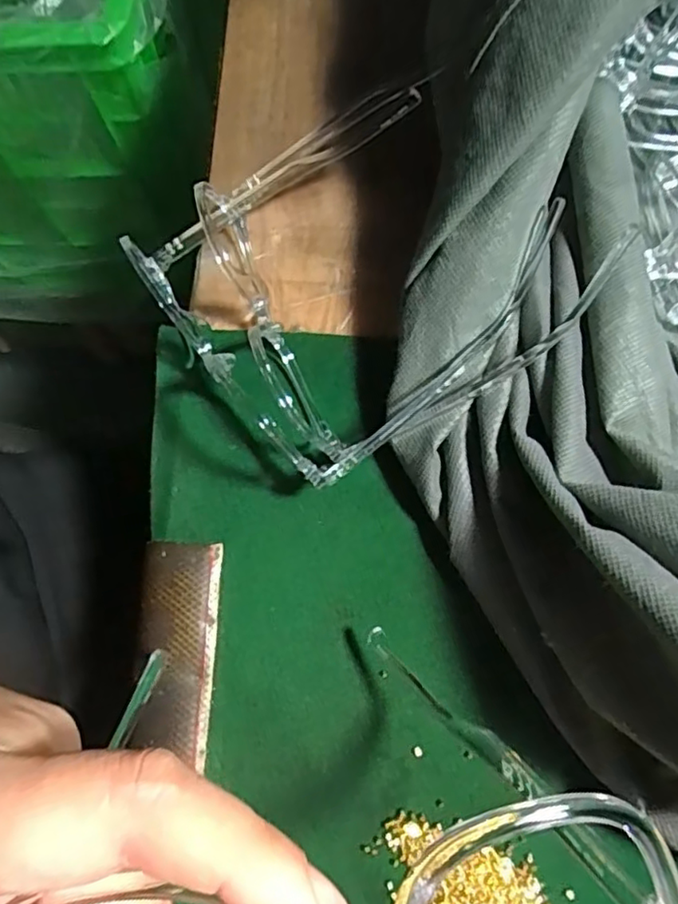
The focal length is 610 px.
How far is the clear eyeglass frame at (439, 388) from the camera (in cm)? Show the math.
Edges: (275, 450), (637, 228)
Actual span ≈ 19.1 cm
Apparent span = √((637 − 275)² + (450 − 228)²) = 425 px
Distance = focal length × actual span ÷ apparent span = 610 × 19.1 ÷ 425 = 27.4 cm
